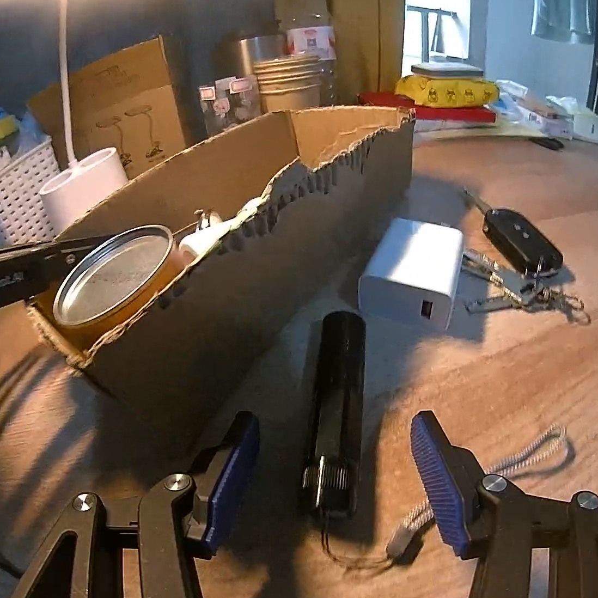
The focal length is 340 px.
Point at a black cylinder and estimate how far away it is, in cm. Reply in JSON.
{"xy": [332, 461], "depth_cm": 10.5}
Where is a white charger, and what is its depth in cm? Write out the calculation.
Pixel: (408, 284)
Opposite edges: (368, 263), (458, 281)
Apparent size = sqrt((458 - 368)^2 + (281 - 263)^2) = 92 px
True size: about 4.4 cm
Distance from the camera = focal length * true size / apparent size = 340 * 4.4 / 92 = 16.3 cm
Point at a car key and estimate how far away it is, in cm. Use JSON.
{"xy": [529, 251], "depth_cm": 17.8}
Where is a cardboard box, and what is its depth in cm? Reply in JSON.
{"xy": [129, 104], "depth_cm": 23.5}
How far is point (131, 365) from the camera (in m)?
0.08
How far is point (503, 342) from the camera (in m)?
0.16
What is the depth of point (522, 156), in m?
0.33
